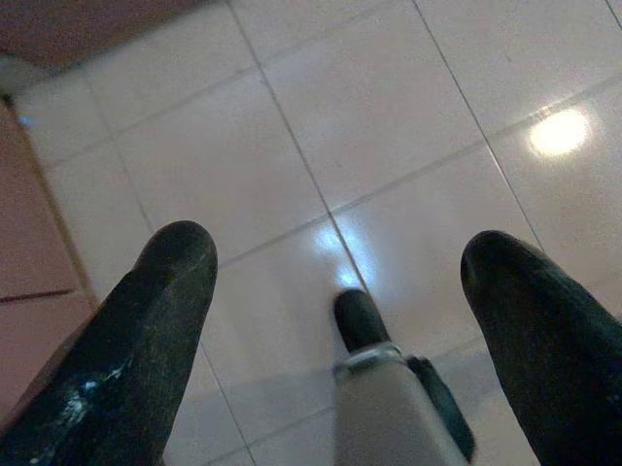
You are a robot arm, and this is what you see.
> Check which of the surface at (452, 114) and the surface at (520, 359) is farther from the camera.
The surface at (452, 114).
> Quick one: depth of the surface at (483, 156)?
64.7 cm.
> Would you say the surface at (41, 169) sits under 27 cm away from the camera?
No.
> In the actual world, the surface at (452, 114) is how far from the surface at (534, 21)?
21.2 cm.
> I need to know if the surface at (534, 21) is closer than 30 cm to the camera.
No.
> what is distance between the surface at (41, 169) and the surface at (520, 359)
78.4 cm.
